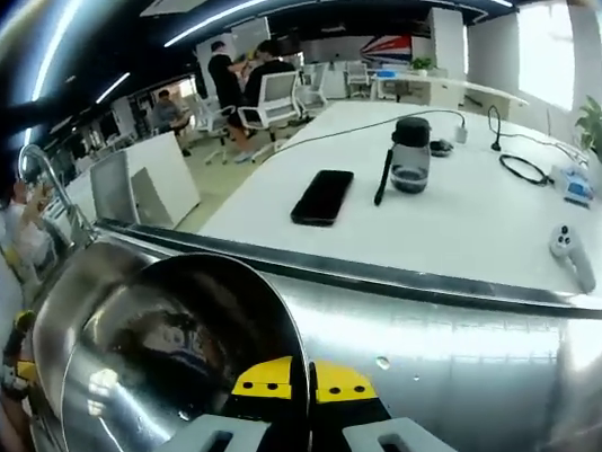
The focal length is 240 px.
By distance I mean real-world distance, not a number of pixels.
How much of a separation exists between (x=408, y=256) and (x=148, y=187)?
1.895 m

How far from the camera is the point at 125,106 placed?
3828 mm

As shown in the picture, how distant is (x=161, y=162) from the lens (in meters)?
1.634

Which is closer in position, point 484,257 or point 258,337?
point 258,337

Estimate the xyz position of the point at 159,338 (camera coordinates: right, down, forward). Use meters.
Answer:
(-0.116, 0.088, 0.152)

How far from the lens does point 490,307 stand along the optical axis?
0.532 ft

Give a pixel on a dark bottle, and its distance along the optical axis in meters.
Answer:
(409,154), 0.362 meters

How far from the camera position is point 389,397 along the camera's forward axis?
13.2cm

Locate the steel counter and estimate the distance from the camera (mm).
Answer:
[456,333], 156 mm

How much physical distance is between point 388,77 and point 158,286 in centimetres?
363.4

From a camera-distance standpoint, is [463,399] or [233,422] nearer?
[233,422]

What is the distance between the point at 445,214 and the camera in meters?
0.342

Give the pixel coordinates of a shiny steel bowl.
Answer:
(168, 378)

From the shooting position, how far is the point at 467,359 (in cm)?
13.5

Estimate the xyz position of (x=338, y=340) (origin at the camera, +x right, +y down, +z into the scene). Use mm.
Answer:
(31, 94, 178)

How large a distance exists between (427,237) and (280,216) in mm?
239

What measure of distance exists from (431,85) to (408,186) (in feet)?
10.294

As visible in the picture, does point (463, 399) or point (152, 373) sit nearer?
point (463, 399)

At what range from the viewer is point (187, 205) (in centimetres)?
198.3

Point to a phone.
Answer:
[321, 196]

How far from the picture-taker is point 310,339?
18.4 cm
